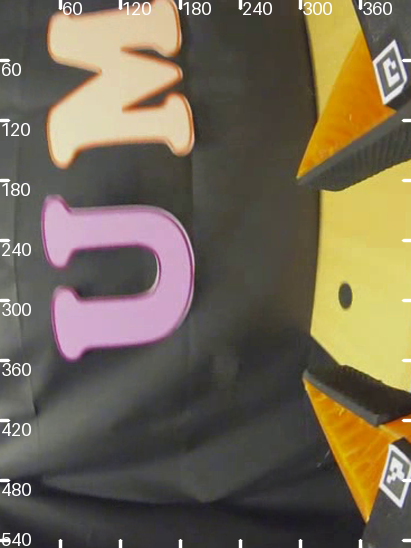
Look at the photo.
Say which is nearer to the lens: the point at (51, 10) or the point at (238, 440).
point at (51, 10)

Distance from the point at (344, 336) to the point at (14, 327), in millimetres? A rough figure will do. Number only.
761

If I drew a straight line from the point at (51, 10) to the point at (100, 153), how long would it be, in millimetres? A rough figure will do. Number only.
356

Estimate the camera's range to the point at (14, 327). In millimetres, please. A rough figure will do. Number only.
630

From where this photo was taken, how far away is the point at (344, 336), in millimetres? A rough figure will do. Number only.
654

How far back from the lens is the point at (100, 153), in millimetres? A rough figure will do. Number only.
600

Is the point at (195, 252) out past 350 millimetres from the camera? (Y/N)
Y

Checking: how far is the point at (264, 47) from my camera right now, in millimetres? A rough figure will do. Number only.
641

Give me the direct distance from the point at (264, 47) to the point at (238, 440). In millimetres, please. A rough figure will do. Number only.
890

